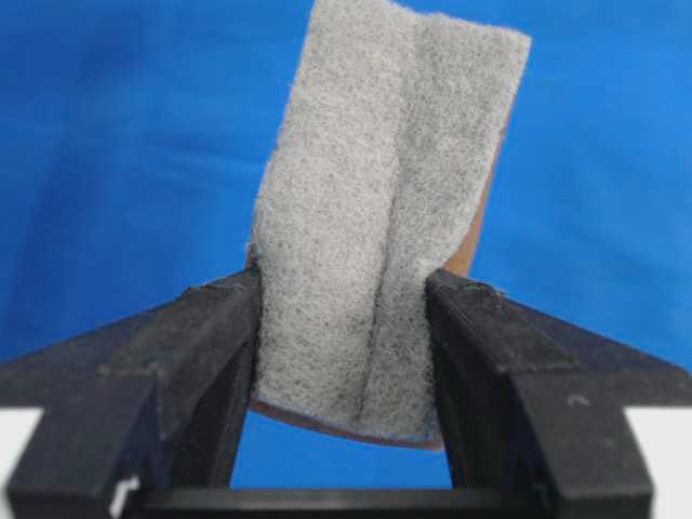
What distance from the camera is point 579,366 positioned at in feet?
0.308

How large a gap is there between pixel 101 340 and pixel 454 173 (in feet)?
0.266

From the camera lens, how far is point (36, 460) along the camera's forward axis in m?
0.075

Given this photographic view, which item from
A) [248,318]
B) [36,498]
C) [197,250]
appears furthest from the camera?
[197,250]

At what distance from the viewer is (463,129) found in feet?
0.488

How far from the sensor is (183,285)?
28.3 centimetres

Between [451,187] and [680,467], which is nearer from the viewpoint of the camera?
[680,467]

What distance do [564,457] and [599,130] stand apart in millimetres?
253

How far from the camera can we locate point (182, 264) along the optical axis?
28.6cm

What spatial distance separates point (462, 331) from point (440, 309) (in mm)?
19

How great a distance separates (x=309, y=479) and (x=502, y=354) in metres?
0.179

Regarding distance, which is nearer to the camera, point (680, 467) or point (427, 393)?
point (680, 467)

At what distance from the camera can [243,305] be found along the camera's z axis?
5.16 inches

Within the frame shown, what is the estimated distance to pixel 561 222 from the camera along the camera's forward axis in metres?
0.287

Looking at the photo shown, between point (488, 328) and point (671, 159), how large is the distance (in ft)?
0.732

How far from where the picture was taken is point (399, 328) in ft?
0.486

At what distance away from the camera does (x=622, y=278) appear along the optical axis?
27.9cm

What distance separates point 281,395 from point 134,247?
0.161m

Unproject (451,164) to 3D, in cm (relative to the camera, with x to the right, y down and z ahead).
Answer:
(2.5, -2.0, 14.9)

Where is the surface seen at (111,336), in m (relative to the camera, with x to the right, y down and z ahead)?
(-0.035, 0.013, 0.108)

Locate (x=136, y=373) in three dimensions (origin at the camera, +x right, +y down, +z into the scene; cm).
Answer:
(-2.6, 1.6, 9.1)

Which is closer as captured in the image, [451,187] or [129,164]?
[451,187]

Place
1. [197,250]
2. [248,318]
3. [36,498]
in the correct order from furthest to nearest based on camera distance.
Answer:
1. [197,250]
2. [248,318]
3. [36,498]
